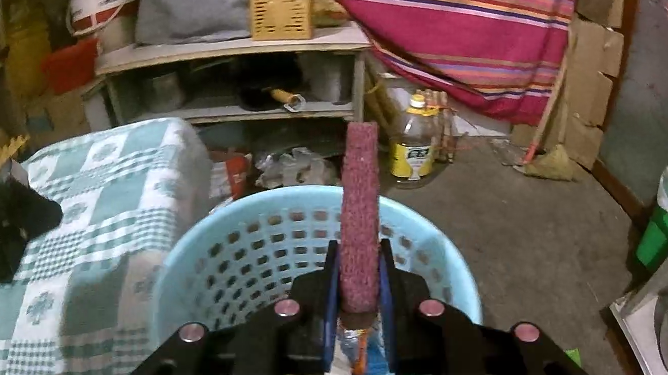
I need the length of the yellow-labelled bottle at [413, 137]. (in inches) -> 13.4
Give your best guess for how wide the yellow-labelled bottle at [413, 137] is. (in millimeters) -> 159
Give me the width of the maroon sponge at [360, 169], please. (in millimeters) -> 14
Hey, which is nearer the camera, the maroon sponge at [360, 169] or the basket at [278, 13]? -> maroon sponge
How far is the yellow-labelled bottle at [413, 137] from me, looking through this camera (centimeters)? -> 105.9
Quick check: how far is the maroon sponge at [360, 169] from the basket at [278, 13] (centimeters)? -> 68.7
